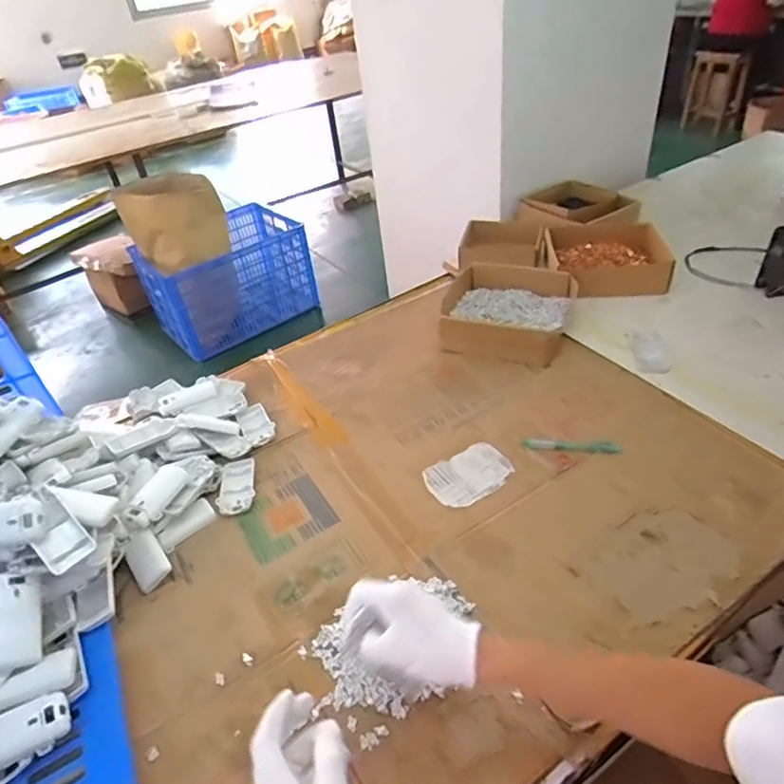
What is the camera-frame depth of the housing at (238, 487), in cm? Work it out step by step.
Edges: (235, 461), (235, 515)
Physical span across the line of sight ≈ 7.8 cm
Span in pixels = 515 - 461 = 54 px
Focal length ≈ 540 px
Depth = focal length · physical span / span in pixels = 540 · 7.8 / 54 = 78.0 cm
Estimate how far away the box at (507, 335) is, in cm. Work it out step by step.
Edges: (440, 308), (563, 330)
Physical span across the line of sight ≈ 22.4 cm
Span in pixels = √((563 - 440)² + (330 - 308)²) = 125 px
Depth = focal length · physical span / span in pixels = 540 · 22.4 / 125 = 96.8 cm
